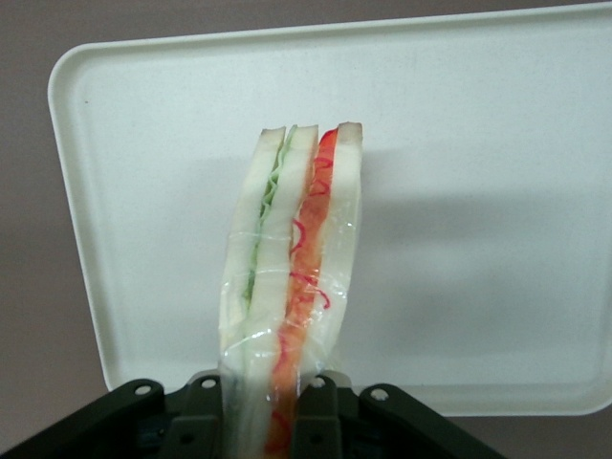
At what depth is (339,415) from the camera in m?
0.107

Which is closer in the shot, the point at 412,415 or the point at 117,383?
the point at 412,415

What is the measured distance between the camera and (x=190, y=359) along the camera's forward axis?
0.926 ft

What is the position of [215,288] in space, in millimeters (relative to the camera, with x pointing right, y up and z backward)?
(-67, -39, -268)

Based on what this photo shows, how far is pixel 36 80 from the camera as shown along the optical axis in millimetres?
243

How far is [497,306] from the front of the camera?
25.7 centimetres

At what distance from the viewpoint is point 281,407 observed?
4.35 inches

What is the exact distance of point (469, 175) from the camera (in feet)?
0.779

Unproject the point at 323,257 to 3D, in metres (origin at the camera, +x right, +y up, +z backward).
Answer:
(0.005, -0.008, -0.131)

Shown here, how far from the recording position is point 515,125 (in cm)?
22.9

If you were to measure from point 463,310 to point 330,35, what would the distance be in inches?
7.90

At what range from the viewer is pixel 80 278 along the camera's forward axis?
0.901 feet

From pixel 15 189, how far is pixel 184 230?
12.4 centimetres

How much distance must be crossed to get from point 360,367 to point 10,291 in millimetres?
271

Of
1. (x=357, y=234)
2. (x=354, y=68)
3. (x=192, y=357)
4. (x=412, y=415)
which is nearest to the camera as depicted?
(x=412, y=415)

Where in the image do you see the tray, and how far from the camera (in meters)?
(459,124), 0.231 meters

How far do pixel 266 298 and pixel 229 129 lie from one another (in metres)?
0.152

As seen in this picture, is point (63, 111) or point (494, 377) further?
point (494, 377)
